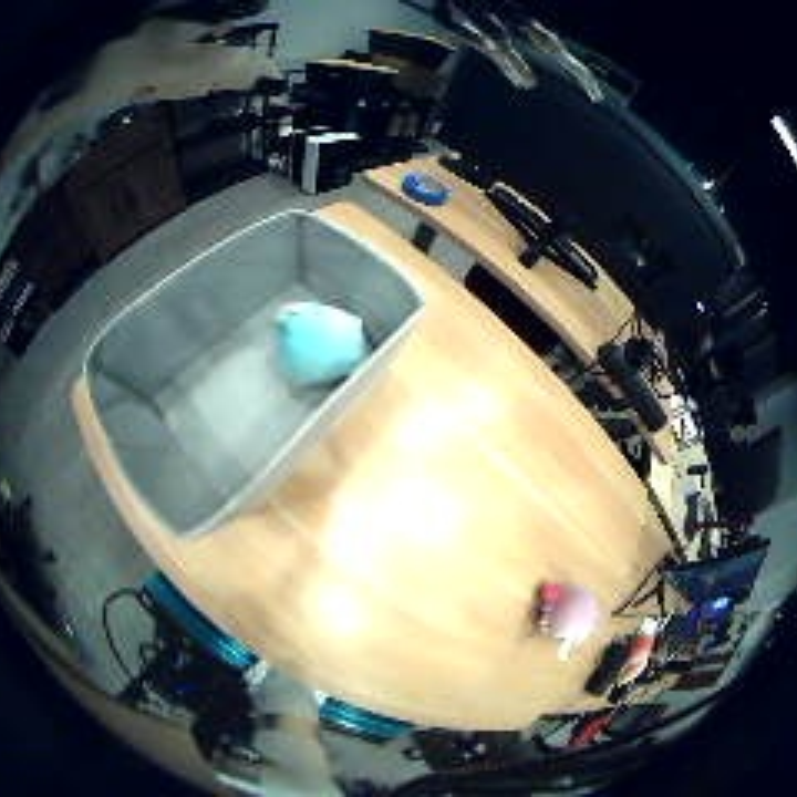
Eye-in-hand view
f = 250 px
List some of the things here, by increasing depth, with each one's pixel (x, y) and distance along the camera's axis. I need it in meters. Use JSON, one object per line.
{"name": "light blue object", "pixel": [317, 340], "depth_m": 0.295}
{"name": "gray plastic bin", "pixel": [190, 400], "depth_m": 0.302}
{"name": "blue tape roll", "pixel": [430, 190], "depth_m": 0.542}

